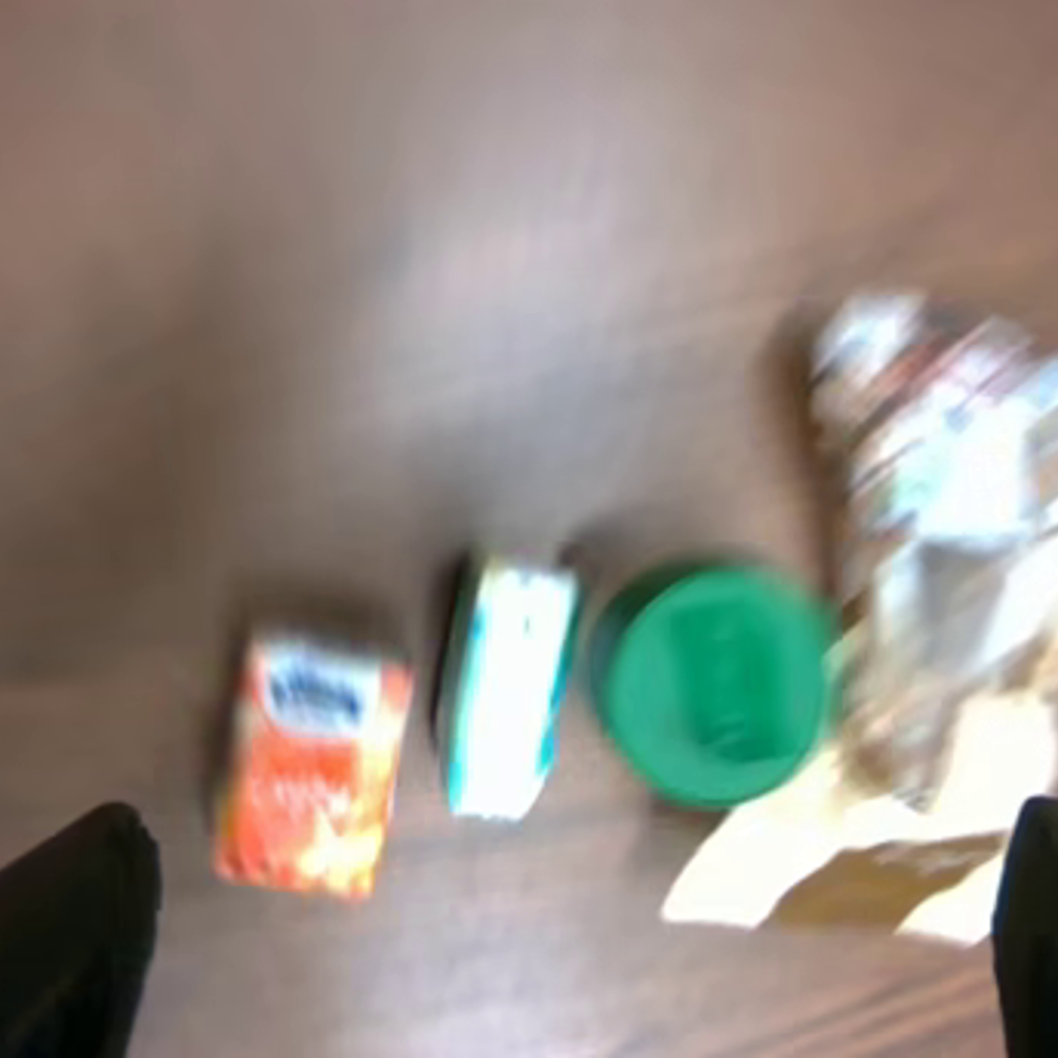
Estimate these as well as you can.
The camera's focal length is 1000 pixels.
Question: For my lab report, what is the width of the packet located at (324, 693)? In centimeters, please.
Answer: Approximately 4.9cm

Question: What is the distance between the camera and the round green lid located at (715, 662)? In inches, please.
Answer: Approximately 10.6in

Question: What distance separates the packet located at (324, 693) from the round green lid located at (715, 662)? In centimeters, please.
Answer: Approximately 12.1cm

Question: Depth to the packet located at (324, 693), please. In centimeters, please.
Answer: Approximately 30.7cm

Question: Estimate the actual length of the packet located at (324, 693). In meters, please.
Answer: Approximately 0.077m

